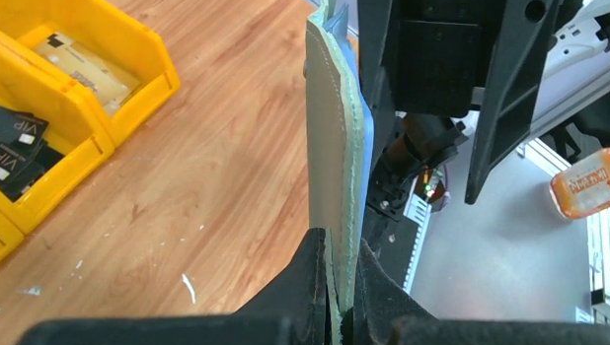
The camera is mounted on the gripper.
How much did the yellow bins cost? I can't tell the price of the yellow bins from the photo.
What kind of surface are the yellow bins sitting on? They are on a brown wooden surface with some scuffs and white marks.
what depth is the surface at [488, 52] at about 0.203 m
How far does the camera sit from the tan card near [81, 56]? about 0.526 m
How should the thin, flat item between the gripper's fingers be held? Gently by its flat sides, without bending it.
